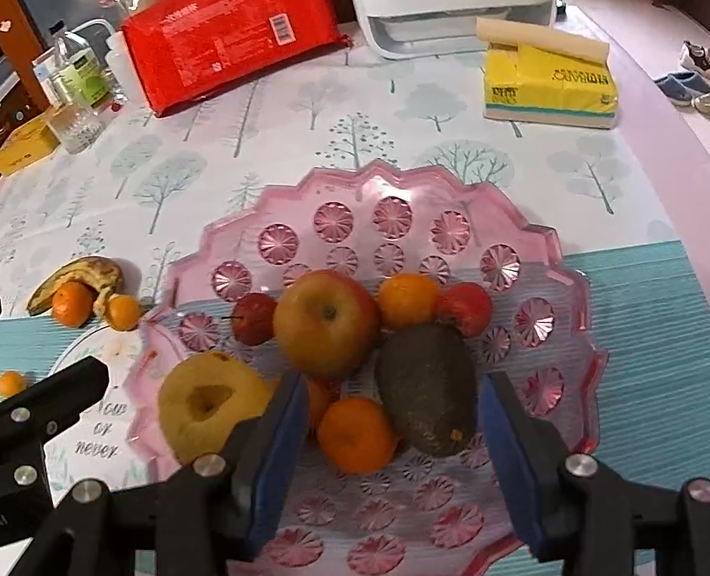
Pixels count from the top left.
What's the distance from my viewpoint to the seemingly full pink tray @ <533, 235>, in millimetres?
About 237 mm
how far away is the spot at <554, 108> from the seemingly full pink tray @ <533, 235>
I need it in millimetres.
About 207 mm
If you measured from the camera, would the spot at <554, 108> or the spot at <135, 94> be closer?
The spot at <554, 108>
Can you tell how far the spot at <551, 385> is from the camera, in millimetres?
About 206 mm
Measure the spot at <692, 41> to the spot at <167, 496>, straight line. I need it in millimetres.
About 2895 mm
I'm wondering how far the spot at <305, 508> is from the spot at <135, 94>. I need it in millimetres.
About 678 mm
